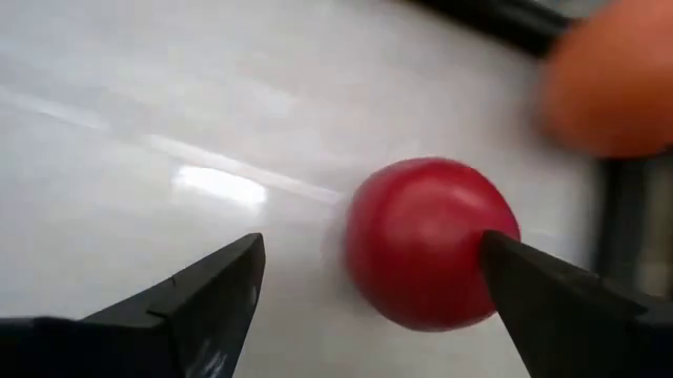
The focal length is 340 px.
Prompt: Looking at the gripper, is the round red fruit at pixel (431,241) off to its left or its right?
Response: right

